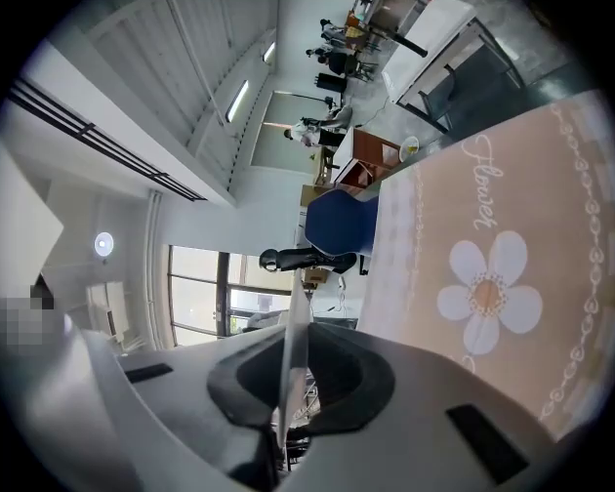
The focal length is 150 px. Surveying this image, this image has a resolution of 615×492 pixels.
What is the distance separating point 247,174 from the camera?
11.622 ft

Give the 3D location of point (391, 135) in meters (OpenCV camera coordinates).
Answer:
(1.111, -1.473, 1.541)

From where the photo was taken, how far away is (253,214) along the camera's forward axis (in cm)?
356.9

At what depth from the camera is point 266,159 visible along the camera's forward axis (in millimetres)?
3668

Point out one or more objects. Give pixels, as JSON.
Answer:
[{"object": "flowered cloth", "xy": [483, 286]}]

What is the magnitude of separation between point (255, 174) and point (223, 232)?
1739mm

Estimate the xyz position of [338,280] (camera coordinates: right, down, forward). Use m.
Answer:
(0.515, 0.581, 2.406)

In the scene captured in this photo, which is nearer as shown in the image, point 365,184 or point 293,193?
point 365,184

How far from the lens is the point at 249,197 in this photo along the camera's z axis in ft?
11.647

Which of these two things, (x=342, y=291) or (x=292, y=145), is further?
(x=292, y=145)

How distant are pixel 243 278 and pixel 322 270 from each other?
2.266 m

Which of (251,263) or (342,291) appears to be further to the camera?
(251,263)

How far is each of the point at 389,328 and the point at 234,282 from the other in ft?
13.845

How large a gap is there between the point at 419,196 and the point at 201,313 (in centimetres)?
515.0

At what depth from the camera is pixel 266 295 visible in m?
3.890

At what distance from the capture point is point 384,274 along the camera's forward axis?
0.391 metres

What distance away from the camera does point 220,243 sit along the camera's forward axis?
3452mm

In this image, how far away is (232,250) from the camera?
11.539 ft
